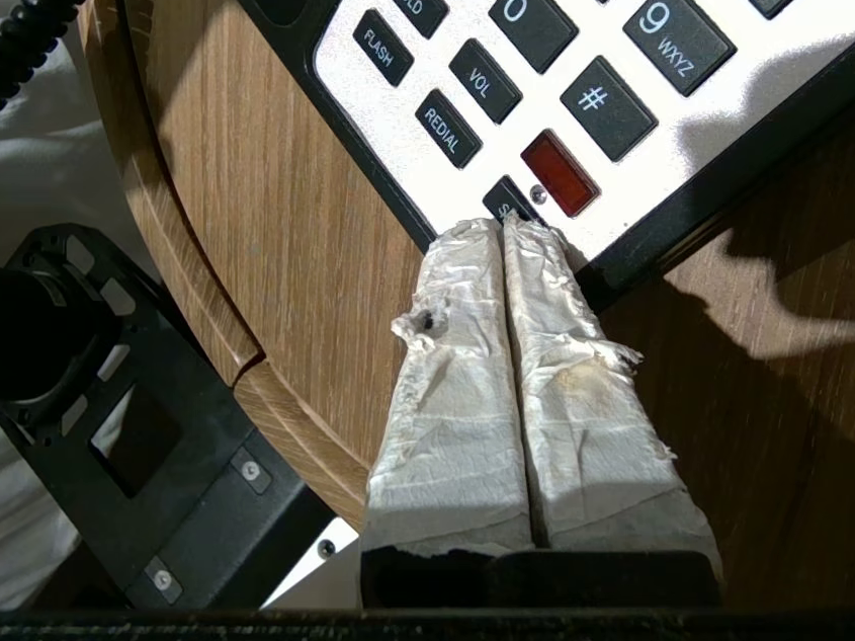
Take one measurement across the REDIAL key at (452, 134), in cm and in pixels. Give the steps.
True size ≈ 1.5 cm
Edge pixels: (424, 100), (471, 158)
Size in the image = √((471 − 424)² + (158 − 100)²) = 75 px
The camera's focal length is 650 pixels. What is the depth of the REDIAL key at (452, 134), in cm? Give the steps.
Depth = focal length × true size ÷ size in the image = 650 × 1.5 ÷ 75 = 13.0 cm
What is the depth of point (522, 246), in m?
0.114
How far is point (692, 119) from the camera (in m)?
0.101
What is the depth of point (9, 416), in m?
0.450
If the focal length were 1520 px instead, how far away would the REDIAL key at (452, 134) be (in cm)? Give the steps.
Depth = focal length × true size ÷ size in the image = 1520 × 1.5 ÷ 75 = 30.4 cm
